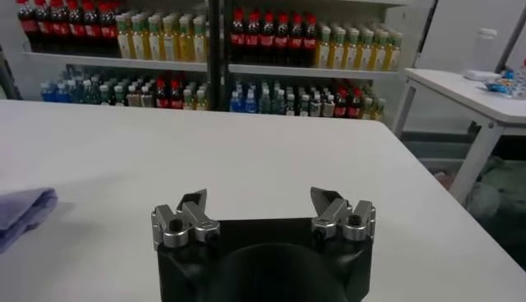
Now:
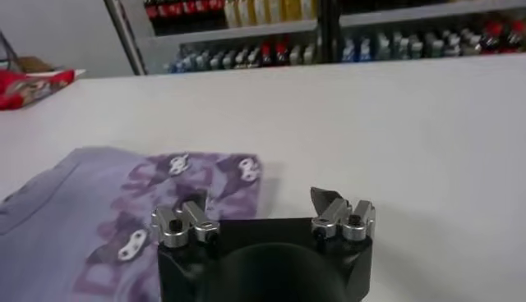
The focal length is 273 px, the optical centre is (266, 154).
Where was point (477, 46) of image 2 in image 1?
[333, 102]
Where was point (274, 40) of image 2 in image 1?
[169, 74]
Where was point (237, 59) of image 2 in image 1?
[130, 88]
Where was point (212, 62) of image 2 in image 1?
[102, 88]
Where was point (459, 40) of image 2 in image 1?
[321, 96]
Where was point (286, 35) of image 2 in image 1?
[181, 71]
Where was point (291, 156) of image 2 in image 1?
[133, 189]
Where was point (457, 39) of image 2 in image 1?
[319, 95]
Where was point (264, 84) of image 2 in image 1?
[131, 123]
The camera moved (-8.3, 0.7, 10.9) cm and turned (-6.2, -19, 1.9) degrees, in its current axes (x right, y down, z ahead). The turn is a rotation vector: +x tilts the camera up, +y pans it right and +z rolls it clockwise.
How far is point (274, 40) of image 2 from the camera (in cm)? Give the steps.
Same point in image 1: (169, 74)
Lens distortion: small
Without the rotation = (169, 74) rotated by (6.2, 19, -1.9) degrees = (259, 48)
Parallax in x = 259 - 274 = -15 px
Pixels from centre = 259 - 266 = -7 px
Depth = (focal length * move right - pixels from centre * move ahead) / parallax = (273 * (-8.3) - (-7) * 10.9) / (-15) = (-2265.9 - (-76.3)) / (-15) = -2189.6 / (-15) = 146.0 cm
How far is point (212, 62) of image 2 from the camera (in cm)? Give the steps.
Same point in image 1: (102, 88)
Lens distortion: small
Without the rotation = (102, 88) rotated by (6.2, 19, -1.9) degrees = (203, 70)
Parallax in x = 203 - 212 = -9 px, too small to triangulate
Depth by eye: about 146.6 cm
